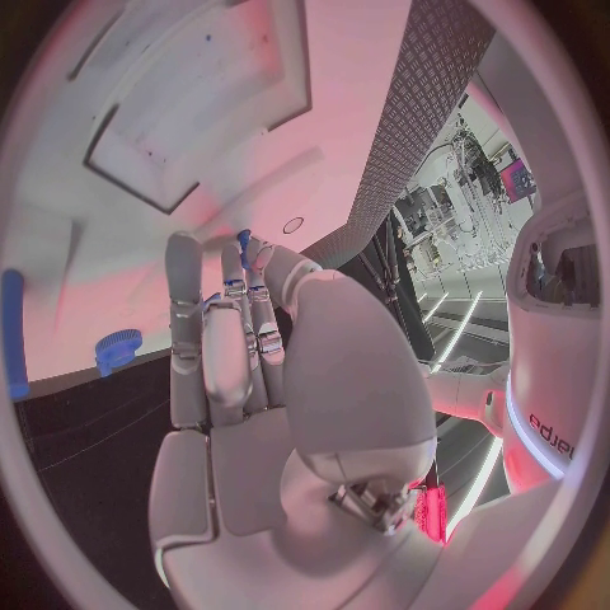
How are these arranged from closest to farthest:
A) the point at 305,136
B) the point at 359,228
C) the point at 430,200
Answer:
the point at 305,136 → the point at 359,228 → the point at 430,200

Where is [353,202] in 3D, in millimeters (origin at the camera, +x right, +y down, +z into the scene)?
(70, -103, 196)

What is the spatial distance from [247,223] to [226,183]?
4.0 cm

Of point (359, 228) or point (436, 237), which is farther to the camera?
point (436, 237)

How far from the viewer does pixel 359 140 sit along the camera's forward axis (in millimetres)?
98

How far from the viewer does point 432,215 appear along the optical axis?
2.377 meters

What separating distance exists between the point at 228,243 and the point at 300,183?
65 millimetres

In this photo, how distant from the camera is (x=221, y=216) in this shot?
9.4 cm

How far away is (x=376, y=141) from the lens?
0.366 ft

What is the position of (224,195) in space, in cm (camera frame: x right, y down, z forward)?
(-4.0, -4.7, 8.1)

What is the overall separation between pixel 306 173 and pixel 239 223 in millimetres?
54

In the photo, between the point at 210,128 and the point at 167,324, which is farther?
the point at 167,324

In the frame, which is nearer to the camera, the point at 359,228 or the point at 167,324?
the point at 167,324

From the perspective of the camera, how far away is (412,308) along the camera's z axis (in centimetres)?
129.6

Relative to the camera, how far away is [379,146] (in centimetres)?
11.8

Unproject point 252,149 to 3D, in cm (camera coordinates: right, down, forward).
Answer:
(-2.2, -5.8, 6.6)

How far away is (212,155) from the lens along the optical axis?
47 millimetres

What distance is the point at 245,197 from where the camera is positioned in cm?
9.2

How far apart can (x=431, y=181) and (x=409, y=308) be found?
1699 mm

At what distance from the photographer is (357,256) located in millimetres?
646

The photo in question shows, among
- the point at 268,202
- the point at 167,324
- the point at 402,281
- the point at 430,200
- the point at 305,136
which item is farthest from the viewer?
the point at 430,200

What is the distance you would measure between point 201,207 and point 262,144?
0.042 m

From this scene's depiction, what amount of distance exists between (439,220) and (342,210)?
11.146 feet
